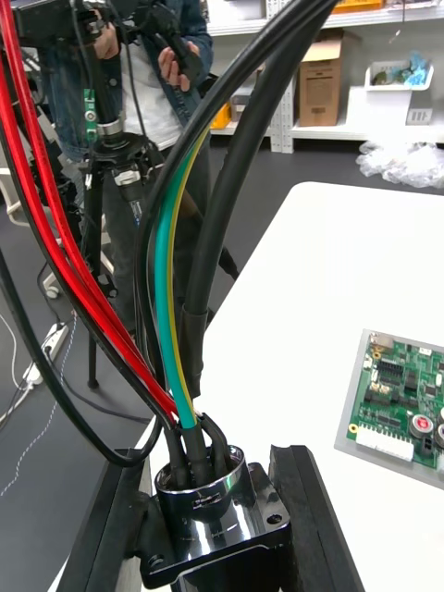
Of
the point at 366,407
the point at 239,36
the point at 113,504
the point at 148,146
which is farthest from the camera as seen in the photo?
the point at 239,36

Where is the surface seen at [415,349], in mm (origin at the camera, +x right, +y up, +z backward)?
(238, -66, -436)

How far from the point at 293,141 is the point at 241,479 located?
3.100m

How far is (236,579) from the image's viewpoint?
0.266 ft

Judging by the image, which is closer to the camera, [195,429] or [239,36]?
[195,429]

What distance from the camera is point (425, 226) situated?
0.826 meters

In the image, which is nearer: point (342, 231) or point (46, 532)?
point (342, 231)

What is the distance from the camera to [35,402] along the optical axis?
5.226 ft

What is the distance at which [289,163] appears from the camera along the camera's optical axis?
2.698 m

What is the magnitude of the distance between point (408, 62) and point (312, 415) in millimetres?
2579

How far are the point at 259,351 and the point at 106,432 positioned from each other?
1.078 meters

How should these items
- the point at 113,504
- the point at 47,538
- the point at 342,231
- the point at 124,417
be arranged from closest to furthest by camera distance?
the point at 113,504 < the point at 342,231 < the point at 47,538 < the point at 124,417

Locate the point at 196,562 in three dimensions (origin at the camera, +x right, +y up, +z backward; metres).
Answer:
(-0.005, -0.059, -0.079)

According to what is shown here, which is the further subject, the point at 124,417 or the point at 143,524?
the point at 124,417

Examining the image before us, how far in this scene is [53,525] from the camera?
1.226m

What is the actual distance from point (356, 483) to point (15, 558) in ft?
4.162

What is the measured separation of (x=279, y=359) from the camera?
0.627 meters

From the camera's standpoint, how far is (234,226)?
7.279 feet

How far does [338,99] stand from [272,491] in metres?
2.792

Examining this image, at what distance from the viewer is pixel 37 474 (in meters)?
1.361

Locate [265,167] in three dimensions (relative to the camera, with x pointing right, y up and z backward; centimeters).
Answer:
(34.3, 94.3, -269.3)

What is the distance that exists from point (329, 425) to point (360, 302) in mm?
262

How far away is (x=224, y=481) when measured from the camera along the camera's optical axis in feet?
0.292
